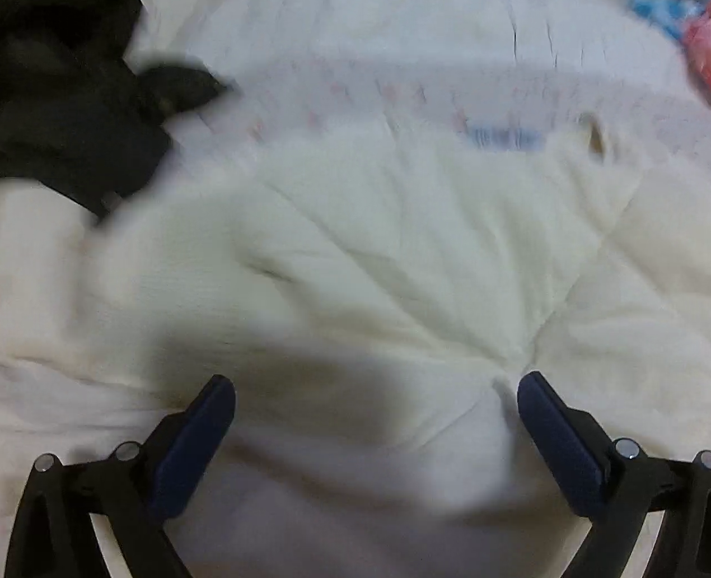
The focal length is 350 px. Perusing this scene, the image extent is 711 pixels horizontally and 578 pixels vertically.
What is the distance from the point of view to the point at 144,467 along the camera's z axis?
0.064 metres

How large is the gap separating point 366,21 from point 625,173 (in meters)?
0.328

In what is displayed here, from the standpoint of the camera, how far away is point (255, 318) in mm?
164

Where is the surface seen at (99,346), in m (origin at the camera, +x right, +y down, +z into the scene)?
(-0.148, 0.034, 0.157)

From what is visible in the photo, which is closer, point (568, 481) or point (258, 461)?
point (568, 481)

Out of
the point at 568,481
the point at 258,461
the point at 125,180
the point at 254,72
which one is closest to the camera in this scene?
the point at 568,481

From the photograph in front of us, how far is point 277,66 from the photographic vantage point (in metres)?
0.294

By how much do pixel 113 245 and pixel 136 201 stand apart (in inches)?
1.43

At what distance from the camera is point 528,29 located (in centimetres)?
30.5

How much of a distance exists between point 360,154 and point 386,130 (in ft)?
0.117

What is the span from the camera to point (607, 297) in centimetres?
12.4

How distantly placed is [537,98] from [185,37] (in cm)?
44.5

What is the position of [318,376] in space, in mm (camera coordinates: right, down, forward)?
(-16, 38, 147)

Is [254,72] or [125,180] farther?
[254,72]

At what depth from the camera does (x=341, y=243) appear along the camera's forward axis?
0.588 ft

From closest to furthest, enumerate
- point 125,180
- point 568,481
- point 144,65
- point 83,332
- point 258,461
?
point 568,481 < point 258,461 < point 83,332 < point 125,180 < point 144,65

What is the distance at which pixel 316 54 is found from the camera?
0.301m

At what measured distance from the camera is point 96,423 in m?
0.135

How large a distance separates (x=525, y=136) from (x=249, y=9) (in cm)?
39.8

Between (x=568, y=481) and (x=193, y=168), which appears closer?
(x=568, y=481)

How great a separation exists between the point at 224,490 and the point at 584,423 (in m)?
0.139

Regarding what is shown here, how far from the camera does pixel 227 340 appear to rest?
15.9 cm

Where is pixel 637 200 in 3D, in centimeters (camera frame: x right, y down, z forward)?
(17.9, -5.6, 16.0)
